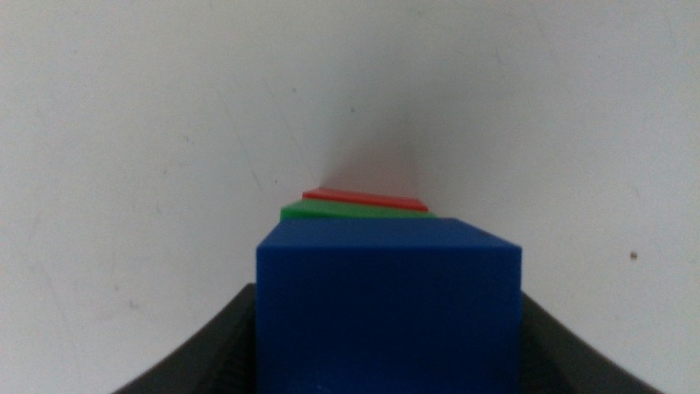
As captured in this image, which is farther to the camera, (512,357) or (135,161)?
(135,161)

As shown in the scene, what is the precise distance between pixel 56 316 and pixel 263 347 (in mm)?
202

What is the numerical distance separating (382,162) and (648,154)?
0.419 feet

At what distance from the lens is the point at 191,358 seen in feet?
0.277

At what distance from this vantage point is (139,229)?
0.247 metres

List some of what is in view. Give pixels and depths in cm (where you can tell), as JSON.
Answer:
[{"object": "green cube", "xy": [356, 211]}, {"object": "blue cube", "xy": [388, 306], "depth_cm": 10.1}]

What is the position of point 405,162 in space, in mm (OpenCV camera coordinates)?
(27, -16, 243)

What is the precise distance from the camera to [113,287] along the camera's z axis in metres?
0.250

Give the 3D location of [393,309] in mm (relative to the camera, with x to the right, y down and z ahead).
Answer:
(9, 23, 101)

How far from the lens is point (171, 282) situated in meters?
0.249

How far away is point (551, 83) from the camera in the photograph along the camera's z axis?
239 millimetres

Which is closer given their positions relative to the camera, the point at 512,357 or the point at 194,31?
the point at 512,357

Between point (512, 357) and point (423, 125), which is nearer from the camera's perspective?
point (512, 357)

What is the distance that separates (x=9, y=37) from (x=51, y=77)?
29mm

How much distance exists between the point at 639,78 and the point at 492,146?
76 mm

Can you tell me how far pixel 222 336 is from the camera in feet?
0.302

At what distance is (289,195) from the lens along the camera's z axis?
24.5cm

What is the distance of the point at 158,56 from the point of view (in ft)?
0.794
